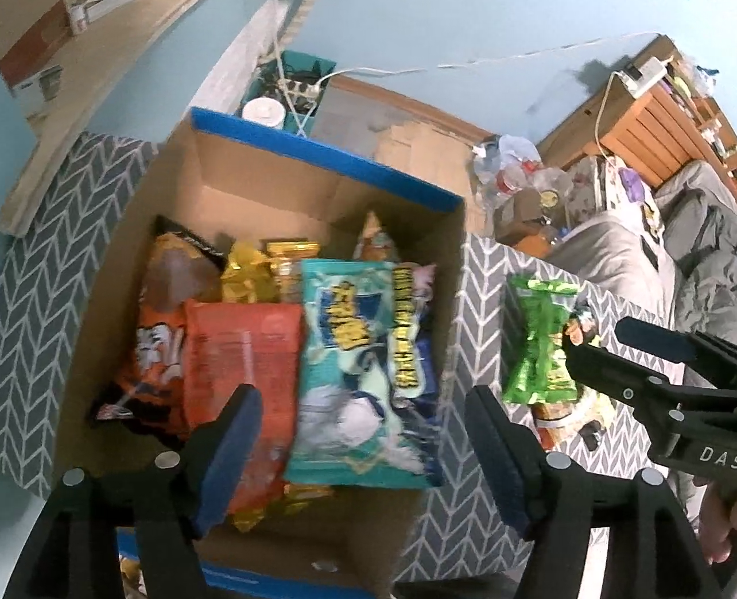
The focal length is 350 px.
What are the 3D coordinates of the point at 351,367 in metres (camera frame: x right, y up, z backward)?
(-0.011, -0.044, -0.222)

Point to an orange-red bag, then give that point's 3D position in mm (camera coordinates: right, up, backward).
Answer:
[243, 351], at (-81, -34, -216)

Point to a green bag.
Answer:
(540, 345)

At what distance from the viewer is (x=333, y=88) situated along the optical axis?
1273 mm

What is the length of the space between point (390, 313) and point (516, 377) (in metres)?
0.20

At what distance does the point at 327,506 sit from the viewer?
268 mm

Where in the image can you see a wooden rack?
[651,129]

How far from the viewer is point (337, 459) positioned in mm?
200

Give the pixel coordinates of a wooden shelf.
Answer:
(99, 27)

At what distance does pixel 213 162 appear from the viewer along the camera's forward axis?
0.880 ft

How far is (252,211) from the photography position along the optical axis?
319 mm

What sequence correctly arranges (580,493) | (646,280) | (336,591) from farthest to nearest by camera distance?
(646,280), (336,591), (580,493)

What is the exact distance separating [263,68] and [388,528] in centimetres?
132.5

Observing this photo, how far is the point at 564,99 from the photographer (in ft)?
3.55

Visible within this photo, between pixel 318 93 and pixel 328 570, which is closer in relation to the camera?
pixel 328 570

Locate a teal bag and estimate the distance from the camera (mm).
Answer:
(357, 368), 219 mm

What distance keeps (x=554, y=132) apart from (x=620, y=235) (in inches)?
24.35

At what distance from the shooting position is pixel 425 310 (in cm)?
23.7

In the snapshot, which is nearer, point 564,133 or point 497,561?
point 497,561

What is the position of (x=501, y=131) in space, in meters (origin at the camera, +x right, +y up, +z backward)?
(0.595, 0.745, -1.356)

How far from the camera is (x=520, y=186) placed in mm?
1150

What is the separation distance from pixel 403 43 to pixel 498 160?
0.60m
